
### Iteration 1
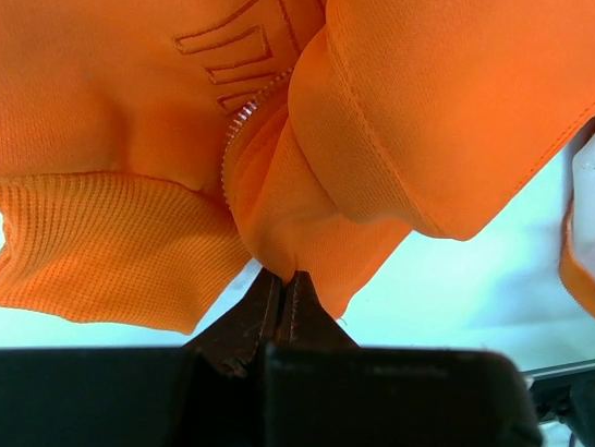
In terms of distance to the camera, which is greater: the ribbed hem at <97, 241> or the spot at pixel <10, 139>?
The ribbed hem at <97, 241>


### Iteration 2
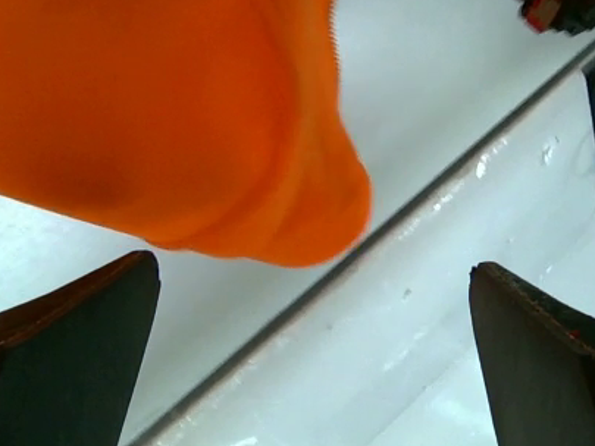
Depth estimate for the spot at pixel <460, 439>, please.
~19 inches

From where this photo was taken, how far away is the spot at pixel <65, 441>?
~4 inches

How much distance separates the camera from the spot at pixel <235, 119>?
~7 inches

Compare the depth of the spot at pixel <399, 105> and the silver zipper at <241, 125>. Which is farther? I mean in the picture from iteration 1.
The silver zipper at <241, 125>

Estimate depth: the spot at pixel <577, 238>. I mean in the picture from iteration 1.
~11 inches

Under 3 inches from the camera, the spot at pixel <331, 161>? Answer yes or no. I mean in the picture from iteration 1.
No

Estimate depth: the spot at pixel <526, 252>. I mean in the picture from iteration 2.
~16 inches

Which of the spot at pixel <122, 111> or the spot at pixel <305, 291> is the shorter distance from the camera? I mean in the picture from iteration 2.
The spot at pixel <122, 111>

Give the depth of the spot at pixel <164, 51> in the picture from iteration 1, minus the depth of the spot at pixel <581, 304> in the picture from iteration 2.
-14 inches

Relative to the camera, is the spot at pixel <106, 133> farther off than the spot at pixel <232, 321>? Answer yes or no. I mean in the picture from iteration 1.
Yes

